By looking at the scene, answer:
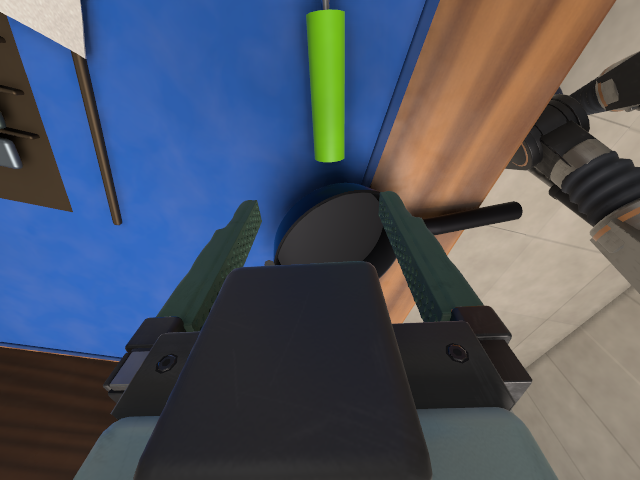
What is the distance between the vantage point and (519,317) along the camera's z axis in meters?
1.504

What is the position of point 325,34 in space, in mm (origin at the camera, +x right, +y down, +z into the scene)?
(4, -142, 170)

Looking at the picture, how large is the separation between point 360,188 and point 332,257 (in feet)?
0.342

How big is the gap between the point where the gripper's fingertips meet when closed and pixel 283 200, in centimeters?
11.0

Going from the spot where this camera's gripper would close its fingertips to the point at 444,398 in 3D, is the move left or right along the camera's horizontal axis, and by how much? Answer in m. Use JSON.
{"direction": "right", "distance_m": 0.025}

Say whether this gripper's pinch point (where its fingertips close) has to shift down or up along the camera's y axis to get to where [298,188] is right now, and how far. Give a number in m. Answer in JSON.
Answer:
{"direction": "up", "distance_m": 0.032}

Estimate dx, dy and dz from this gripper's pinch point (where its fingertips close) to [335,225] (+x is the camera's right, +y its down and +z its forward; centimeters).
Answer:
(1.8, 0.7, 10.0)

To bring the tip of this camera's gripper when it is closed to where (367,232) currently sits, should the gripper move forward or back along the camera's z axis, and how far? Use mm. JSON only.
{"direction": "forward", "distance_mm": 125}

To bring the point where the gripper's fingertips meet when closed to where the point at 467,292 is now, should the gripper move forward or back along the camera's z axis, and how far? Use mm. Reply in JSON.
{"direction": "back", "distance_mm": 84}

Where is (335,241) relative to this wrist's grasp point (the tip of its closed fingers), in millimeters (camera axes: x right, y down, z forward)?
(19, 24, 114)

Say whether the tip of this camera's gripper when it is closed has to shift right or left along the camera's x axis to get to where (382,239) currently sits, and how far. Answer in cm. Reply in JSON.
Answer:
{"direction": "right", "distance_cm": 7.8}

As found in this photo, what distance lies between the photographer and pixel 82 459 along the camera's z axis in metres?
0.794

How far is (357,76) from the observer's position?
20.6 cm

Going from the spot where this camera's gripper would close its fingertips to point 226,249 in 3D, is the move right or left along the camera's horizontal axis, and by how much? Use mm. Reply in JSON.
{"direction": "left", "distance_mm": 43}

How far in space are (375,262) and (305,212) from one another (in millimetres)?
142

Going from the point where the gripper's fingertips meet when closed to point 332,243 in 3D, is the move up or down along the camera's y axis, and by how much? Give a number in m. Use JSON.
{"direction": "down", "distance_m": 0.026}

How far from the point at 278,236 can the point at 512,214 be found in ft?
0.843

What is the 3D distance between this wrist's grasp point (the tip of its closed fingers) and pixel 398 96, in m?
0.130

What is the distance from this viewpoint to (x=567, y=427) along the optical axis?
4.932 ft

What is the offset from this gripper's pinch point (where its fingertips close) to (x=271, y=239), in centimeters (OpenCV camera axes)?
(-5.8, 2.2, 12.9)
